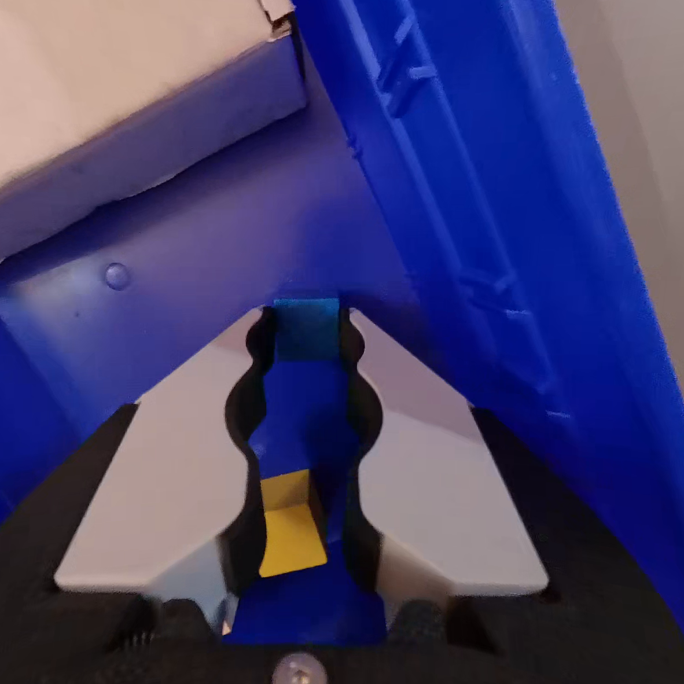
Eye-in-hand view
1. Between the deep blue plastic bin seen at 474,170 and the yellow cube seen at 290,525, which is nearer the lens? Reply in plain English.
It's the deep blue plastic bin.
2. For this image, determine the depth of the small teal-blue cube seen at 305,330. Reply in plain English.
14.4 cm or so.
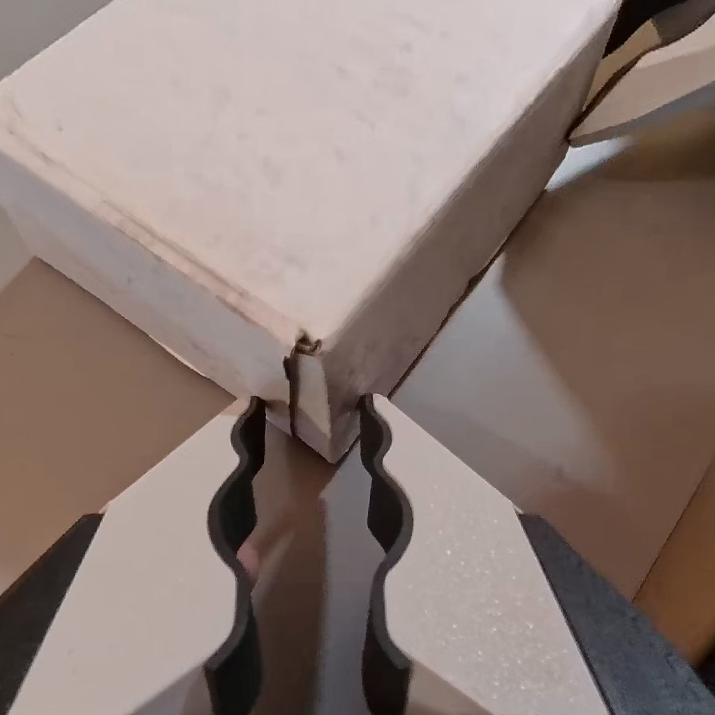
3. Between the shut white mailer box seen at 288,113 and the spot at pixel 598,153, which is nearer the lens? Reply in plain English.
It's the shut white mailer box seen at 288,113.
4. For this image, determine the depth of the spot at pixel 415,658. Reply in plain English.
6.5 cm or so.
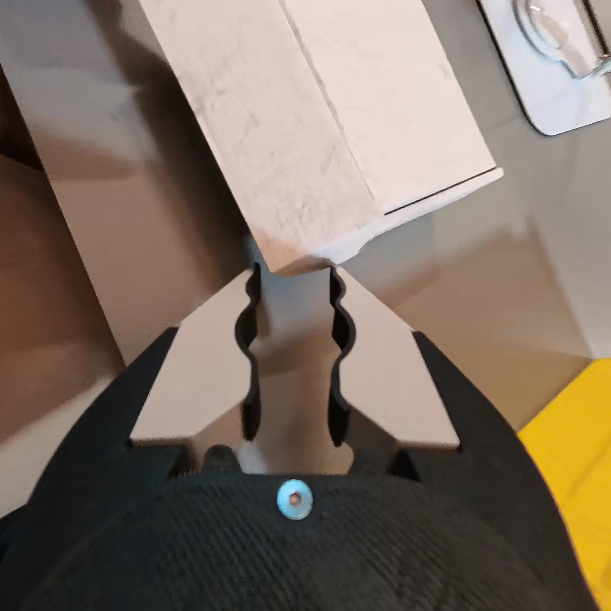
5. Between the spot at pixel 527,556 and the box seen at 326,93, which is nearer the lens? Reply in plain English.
It's the spot at pixel 527,556.
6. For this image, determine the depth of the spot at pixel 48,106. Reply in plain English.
13.5 cm or so.
